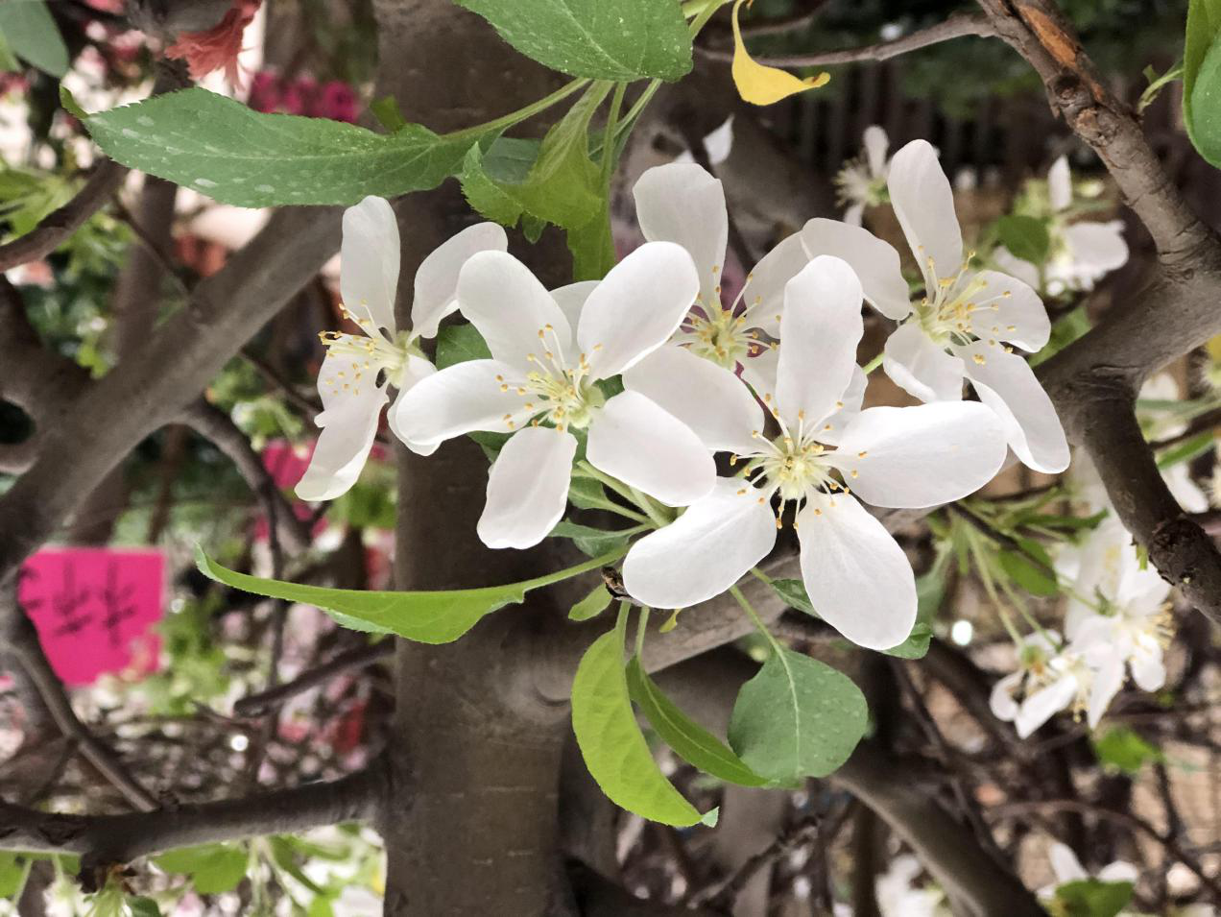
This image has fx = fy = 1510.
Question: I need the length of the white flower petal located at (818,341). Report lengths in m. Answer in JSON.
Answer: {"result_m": 0.021}

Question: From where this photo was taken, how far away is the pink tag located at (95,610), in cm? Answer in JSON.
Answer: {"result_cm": 61.7}

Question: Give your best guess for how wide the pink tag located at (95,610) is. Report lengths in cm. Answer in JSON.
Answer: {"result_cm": 5.9}

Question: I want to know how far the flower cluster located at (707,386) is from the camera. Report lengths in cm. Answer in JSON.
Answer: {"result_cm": 18.2}

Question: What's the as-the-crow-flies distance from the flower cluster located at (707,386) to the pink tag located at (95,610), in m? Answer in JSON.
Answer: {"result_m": 0.493}

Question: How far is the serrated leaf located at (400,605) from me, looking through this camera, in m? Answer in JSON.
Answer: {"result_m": 0.182}

